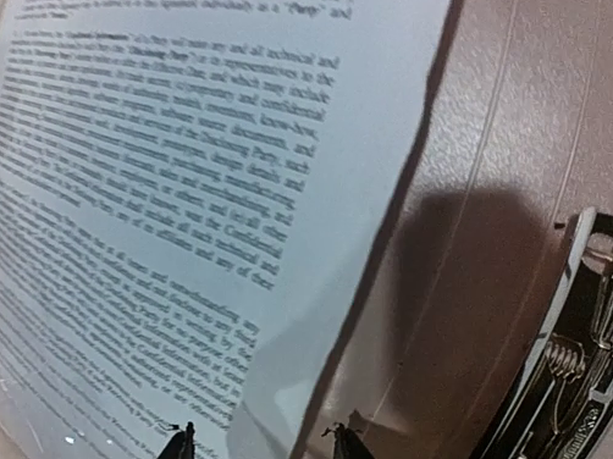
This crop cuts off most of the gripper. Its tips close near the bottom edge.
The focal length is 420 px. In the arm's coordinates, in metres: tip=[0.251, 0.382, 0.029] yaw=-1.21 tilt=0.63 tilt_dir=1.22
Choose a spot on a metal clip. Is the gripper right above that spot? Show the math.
Metal clip: pixel (585, 359)
Where the gripper would land: (288, 425)
Offset right in the picture ≈ 0.074 m
Offset up in the picture ≈ 0.024 m
Picture right, in the arm's axes = (cos(yaw), sin(yaw)) = (cos(-1.21), sin(-1.21)) = (0.353, -0.936)
Picture up, in the arm's axes = (-sin(yaw), cos(yaw)) = (0.936, 0.353)
Move = offset right × picture right + offset up × picture up = 0.074 × (0.353, -0.936) + 0.024 × (0.936, 0.353) = (0.049, -0.061) m
Target = tip + move = (0.251, 0.382) + (0.049, -0.061) = (0.300, 0.321) m
Distance to move = √(0.049² + (-0.061)²) = 0.078 m
Lined up (within 0.02 m)? 0.078 ≥ 0.02, so no
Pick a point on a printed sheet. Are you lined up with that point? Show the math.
Printed sheet: pixel (171, 187)
Where the gripper would land: (288, 425)
Offset right in the picture ≈ -0.035 m
Offset up in the picture ≈ 0.067 m
Picture right, in the arm's axes = (cos(yaw), sin(yaw)) = (cos(-1.21), sin(-1.21)) = (0.353, -0.936)
Picture up, in the arm's axes = (-sin(yaw), cos(yaw)) = (0.936, 0.353)
Move = offset right × picture right + offset up × picture up = -0.035 × (0.353, -0.936) + 0.067 × (0.936, 0.353) = (0.050, 0.056) m
Target = tip + move = (0.251, 0.382) + (0.050, 0.056) = (0.301, 0.438) m
Distance to move = √(0.050² + 0.056²) = 0.075 m
Lined up (within 0.02 m)? 0.075 ≥ 0.02, so no
